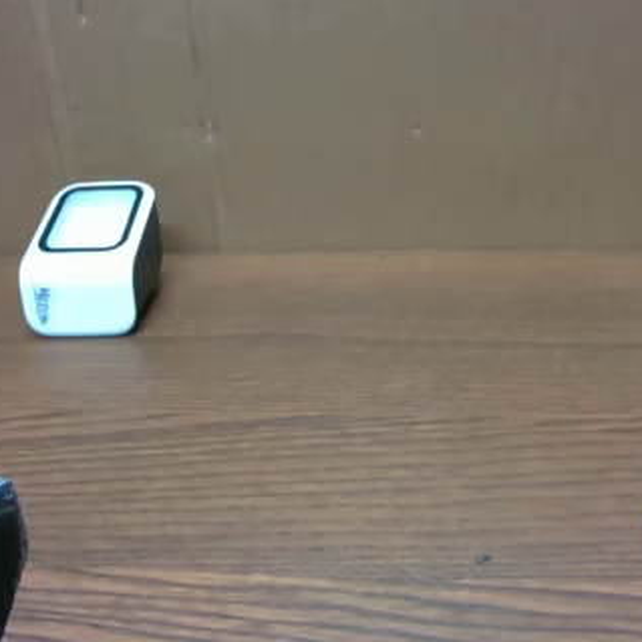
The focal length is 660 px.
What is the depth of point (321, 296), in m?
0.562
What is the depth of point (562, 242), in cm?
63.4
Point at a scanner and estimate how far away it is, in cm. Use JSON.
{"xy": [93, 260], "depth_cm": 49.8}
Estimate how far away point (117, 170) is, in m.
0.638
